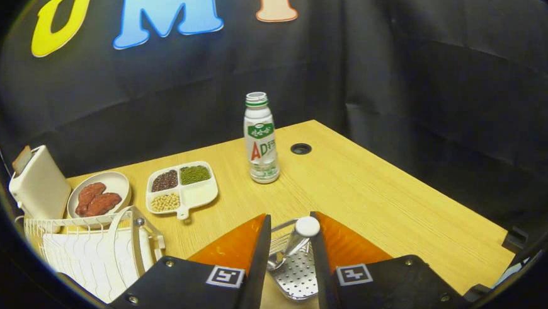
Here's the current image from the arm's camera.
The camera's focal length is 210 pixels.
> farther from camera: the spot at <422, 229> than the spot at <225, 217>? Reply YES or NO.
NO.
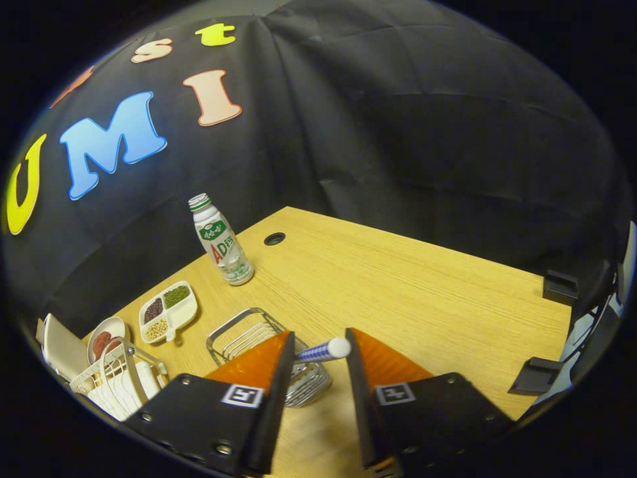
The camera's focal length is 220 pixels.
> farther from camera: the spot at <316, 399> than the spot at <170, 241>? Reply YES or NO.
NO.
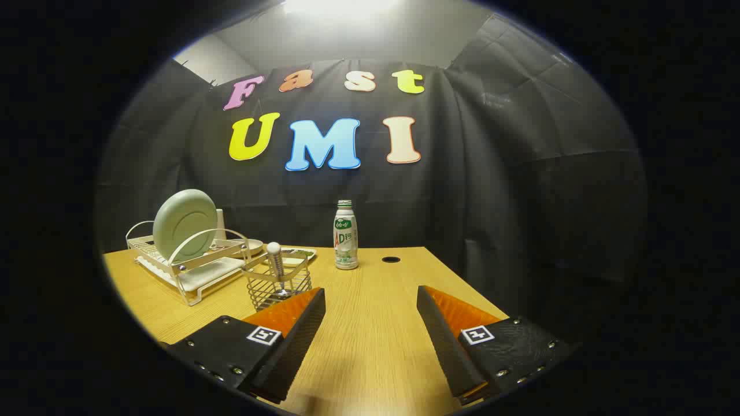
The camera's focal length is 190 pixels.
> farther from camera: the spot at <324, 284> than the spot at <536, 213>? Reply YES or NO.
NO.
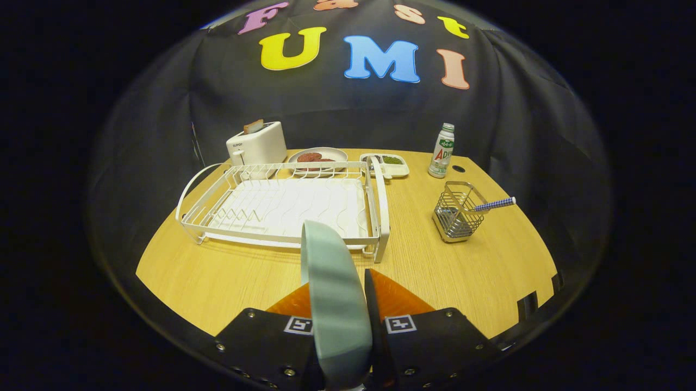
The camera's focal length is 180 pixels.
> farther from camera: the spot at <311, 101> than the spot at <346, 127>? Reply YES or NO.
NO.
